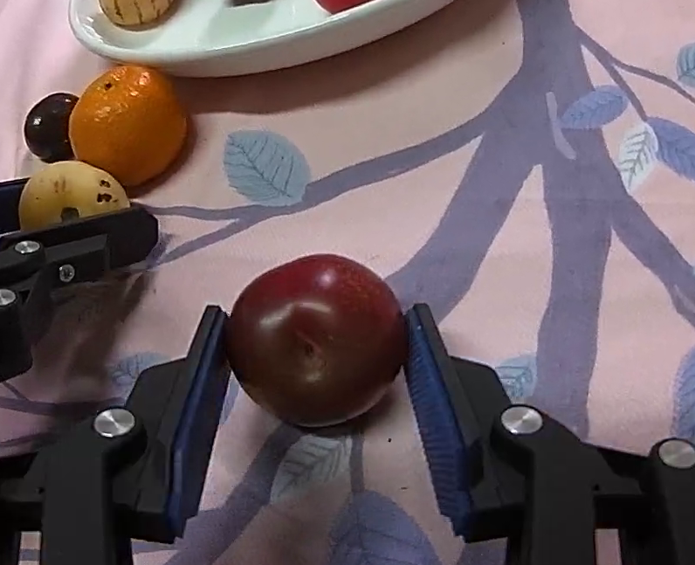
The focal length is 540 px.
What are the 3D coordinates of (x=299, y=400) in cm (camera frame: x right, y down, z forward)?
(-1.0, 2.5, 11.2)

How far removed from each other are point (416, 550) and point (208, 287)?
0.099 meters

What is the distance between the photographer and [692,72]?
15.5 cm

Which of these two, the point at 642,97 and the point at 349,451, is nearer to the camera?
the point at 349,451

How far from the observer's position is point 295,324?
0.110 metres

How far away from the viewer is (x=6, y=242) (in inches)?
4.86

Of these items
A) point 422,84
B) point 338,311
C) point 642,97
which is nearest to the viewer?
point 338,311

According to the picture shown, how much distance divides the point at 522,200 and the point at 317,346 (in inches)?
3.21

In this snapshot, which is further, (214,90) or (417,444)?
(214,90)

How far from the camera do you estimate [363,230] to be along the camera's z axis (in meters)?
0.162

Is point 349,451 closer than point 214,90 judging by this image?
Yes

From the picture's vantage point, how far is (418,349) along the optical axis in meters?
0.111

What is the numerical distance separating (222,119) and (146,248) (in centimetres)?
6.7

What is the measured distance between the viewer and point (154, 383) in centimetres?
9.4

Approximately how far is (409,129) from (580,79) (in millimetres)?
66

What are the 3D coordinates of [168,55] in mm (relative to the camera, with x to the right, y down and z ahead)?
(-66, -82, 176)

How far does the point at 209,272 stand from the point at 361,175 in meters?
0.058

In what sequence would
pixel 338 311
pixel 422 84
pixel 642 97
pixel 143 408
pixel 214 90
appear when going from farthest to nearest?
pixel 214 90 > pixel 422 84 > pixel 642 97 > pixel 338 311 > pixel 143 408

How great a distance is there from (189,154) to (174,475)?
0.148 m

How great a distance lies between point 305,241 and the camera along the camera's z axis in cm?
16.5

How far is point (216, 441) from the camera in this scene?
5.48 inches

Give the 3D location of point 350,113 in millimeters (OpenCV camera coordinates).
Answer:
(1, -61, 188)

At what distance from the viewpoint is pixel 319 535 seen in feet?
0.398
